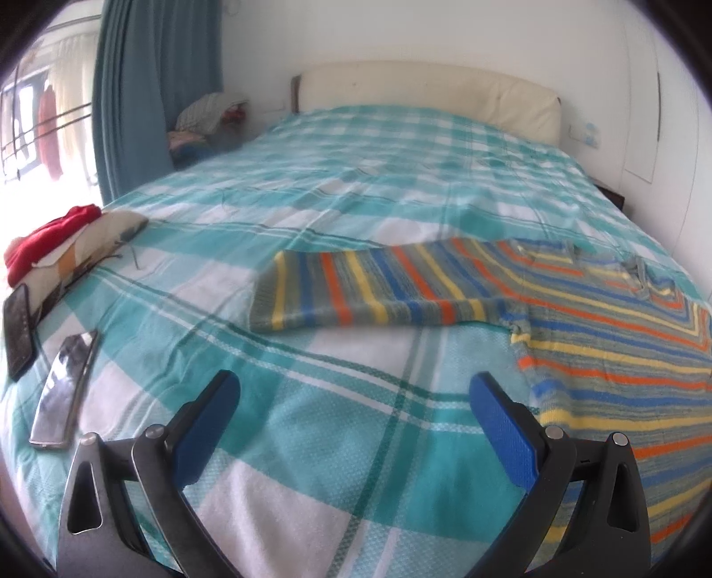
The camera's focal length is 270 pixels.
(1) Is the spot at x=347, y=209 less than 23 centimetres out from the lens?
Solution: No.
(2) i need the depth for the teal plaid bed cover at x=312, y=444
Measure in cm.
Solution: 14.1
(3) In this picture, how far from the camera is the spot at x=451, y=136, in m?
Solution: 1.082
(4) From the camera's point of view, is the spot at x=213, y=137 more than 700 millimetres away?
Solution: Yes.
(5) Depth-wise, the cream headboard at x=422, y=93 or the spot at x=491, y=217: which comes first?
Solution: spot at x=491, y=217
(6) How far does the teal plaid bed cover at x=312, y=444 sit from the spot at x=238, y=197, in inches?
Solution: 19.5
